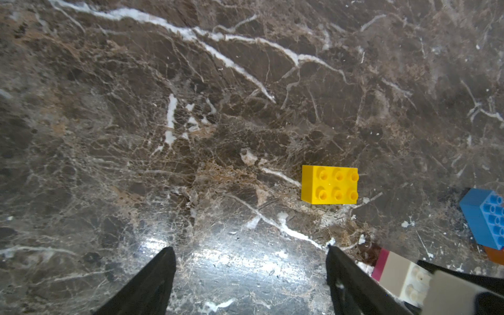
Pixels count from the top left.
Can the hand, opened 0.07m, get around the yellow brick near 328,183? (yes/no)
Yes.
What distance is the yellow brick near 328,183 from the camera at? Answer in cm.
15.6cm.
